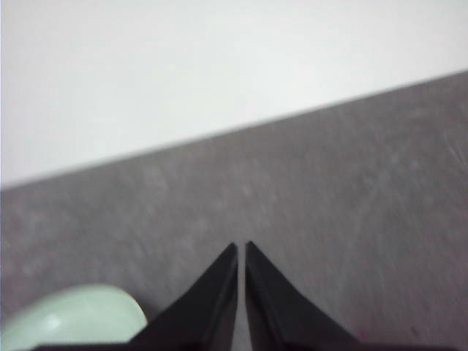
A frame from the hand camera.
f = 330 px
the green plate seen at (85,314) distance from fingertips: 30 centimetres
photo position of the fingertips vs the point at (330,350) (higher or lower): higher
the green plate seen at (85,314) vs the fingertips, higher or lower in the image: lower
